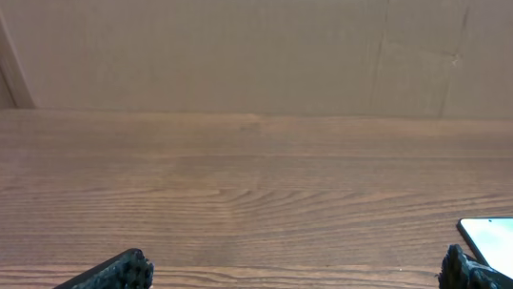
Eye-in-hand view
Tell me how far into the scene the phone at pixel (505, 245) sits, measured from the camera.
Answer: Estimated at 0.324 m.
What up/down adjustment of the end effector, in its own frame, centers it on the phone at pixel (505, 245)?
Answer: Move 0.156 m down.
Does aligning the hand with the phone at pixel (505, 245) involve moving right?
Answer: Yes
